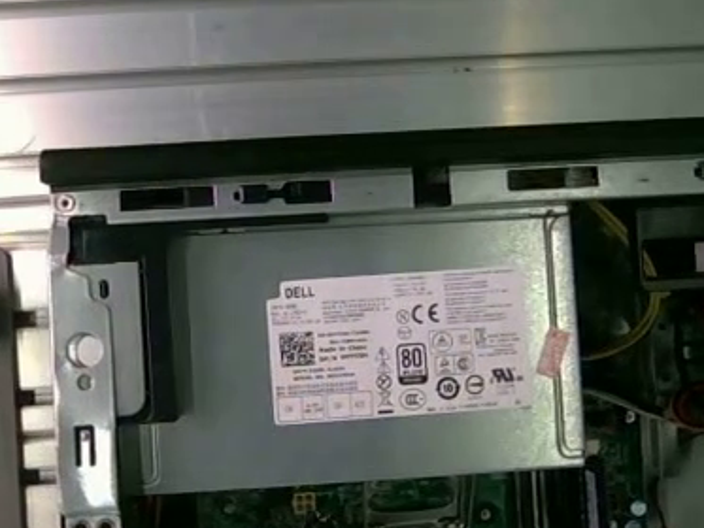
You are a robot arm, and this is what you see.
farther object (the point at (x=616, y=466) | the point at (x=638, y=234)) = the point at (x=616, y=466)
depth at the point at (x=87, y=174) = 20 cm
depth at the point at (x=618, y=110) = 41 cm
